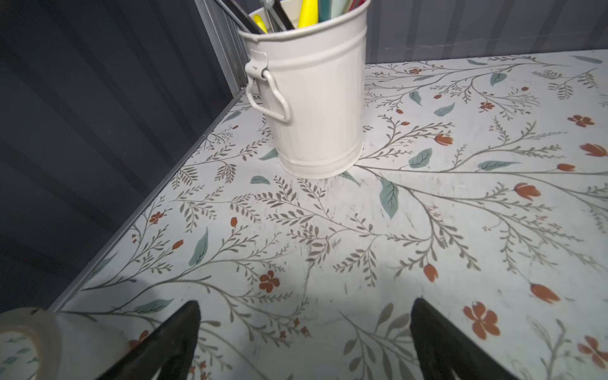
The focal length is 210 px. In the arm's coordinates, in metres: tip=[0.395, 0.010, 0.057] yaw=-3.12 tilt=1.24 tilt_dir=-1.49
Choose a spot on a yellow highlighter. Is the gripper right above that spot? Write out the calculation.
Yellow highlighter: at (309, 15)
Where the gripper would land: (314, 334)
Offset right in the picture: about 0.017 m, ignoring height (the point only appears left of the landing spot because of the viewpoint)
Offset up in the picture: about 0.180 m
Picture right, in the arm's axes = (cos(yaw), sin(yaw)) = (cos(-3.12), sin(-3.12)) = (-1.000, -0.022)
Picture up, in the arm's axes = (-sin(yaw), cos(yaw)) = (0.022, -1.000)
Move = offset right * picture right + offset up * picture up = 0.017 * (-1.000, -0.022) + 0.180 * (0.022, -1.000) = (-0.013, -0.180) m
New position = tip + move = (0.395, 0.010) + (-0.013, -0.180) = (0.382, -0.170) m
Length of the move = sqrt((-0.013)^2 + (-0.180)^2) = 0.180 m
Lined up (within 0.02 m)? 0.180 >= 0.02, so no
